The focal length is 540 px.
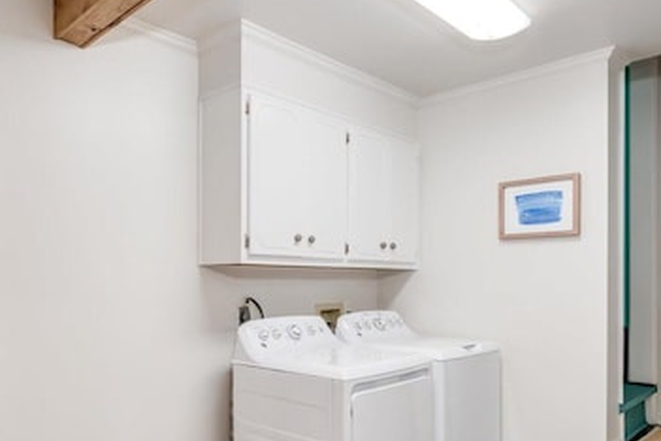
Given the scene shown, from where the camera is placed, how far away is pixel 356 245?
302 cm

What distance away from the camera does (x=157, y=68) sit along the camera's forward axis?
98.0 inches

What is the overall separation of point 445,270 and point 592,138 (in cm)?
103

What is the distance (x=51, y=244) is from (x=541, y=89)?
2.65 metres

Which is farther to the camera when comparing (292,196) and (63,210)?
(292,196)

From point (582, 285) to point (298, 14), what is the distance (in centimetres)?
196

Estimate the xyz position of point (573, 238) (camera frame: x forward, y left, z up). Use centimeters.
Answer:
(307, -123, -12)

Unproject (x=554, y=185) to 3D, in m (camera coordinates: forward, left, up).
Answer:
(3.13, -1.15, 0.16)

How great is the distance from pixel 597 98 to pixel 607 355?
1.29 meters

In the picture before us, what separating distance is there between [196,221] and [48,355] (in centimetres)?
95

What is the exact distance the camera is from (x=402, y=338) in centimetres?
319

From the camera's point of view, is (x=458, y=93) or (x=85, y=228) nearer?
(x=85, y=228)

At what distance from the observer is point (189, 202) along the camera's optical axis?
256cm

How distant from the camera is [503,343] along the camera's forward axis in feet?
10.5

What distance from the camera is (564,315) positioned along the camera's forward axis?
304 centimetres

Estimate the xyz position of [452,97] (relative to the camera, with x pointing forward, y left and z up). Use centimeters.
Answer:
(356, -71, 73)

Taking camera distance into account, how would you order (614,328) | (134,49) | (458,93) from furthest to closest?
1. (458,93)
2. (614,328)
3. (134,49)

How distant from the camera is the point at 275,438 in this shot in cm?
224

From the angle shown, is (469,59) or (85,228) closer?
(85,228)

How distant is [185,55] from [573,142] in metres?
2.04

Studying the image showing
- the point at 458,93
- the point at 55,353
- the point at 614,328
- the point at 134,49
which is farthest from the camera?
the point at 458,93

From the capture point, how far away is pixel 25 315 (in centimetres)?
189

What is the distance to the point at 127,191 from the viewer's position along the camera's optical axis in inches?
90.7
